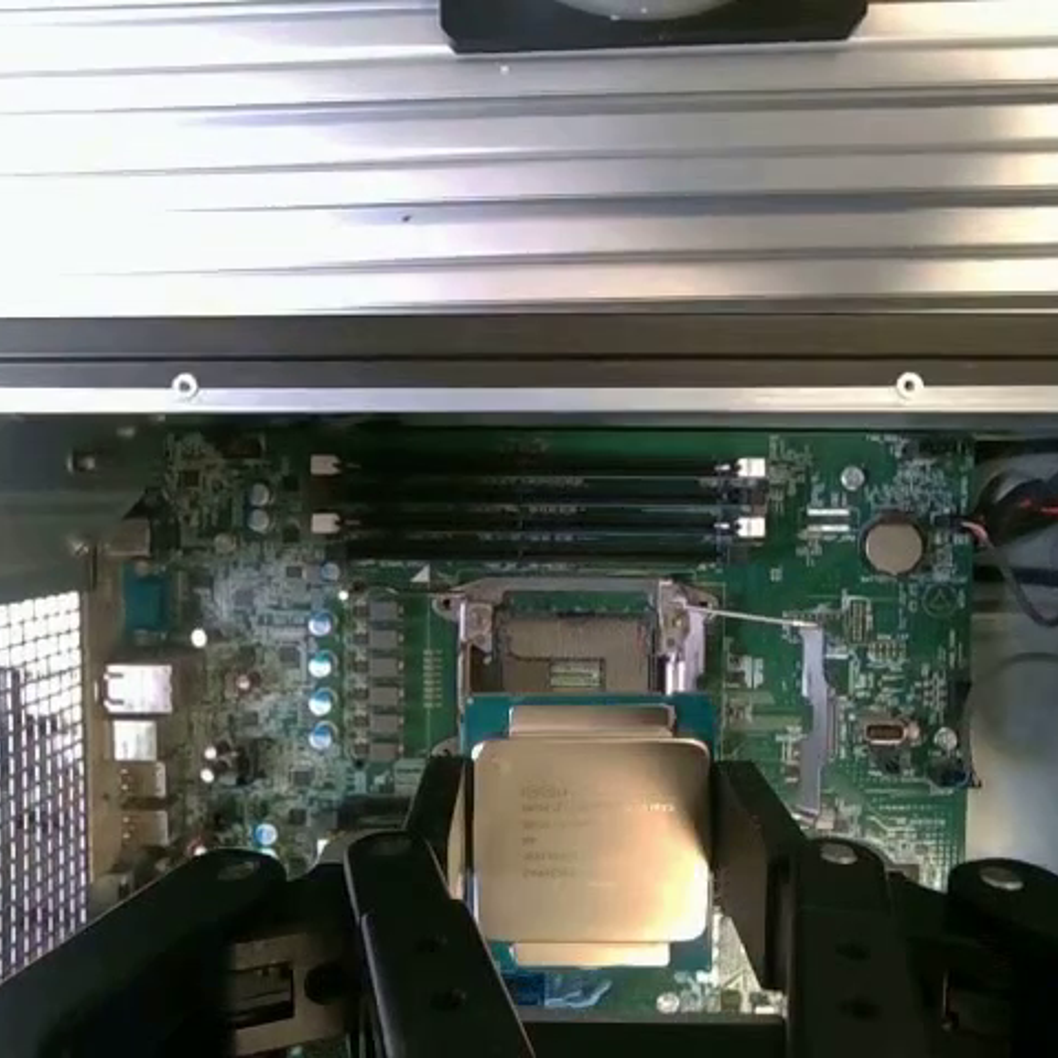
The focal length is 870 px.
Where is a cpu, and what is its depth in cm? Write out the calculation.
Position in the image: (589, 847)
Edges: (585, 699), (585, 966)
Apparent size = 966 - 699 = 267 px
Real size ≈ 4.2 cm
Depth = focal length * real size / apparent size = 870 * 4.2 / 267 = 13.7 cm
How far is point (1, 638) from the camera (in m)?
0.24
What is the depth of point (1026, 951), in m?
0.09
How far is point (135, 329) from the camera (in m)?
0.16
